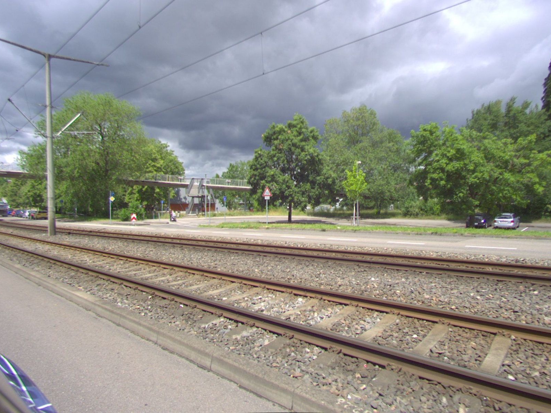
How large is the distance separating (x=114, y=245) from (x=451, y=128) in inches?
788

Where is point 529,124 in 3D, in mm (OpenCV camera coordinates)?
(26043, -8211, 34085)

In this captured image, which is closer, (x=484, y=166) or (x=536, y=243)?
(x=536, y=243)

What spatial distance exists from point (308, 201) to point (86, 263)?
27.6 metres

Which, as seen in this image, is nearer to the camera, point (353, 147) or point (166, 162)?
point (353, 147)

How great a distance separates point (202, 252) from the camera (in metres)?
11.1

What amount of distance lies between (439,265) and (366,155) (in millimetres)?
36158

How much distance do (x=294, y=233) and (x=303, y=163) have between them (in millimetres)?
15377

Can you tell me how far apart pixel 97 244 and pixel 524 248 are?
16.1 m

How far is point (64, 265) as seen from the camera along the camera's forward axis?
9713mm

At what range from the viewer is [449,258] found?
7986 mm

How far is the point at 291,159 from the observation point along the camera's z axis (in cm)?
4135

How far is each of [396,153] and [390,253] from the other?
4052 centimetres

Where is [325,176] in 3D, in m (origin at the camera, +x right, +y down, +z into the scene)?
(5.64, -3.21, 38.04)

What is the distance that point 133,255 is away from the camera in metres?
11.5

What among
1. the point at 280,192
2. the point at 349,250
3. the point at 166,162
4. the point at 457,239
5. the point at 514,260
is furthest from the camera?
the point at 166,162

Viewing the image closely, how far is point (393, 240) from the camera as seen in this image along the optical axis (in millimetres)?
14786

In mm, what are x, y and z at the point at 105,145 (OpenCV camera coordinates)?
(-22659, -7901, 46963)

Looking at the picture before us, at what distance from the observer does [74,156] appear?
48753mm

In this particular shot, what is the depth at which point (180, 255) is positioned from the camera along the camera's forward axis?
10.5m

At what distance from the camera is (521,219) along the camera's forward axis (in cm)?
3534

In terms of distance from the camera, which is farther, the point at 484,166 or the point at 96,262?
the point at 484,166

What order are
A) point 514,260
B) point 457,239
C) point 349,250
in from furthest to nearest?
point 457,239, point 349,250, point 514,260
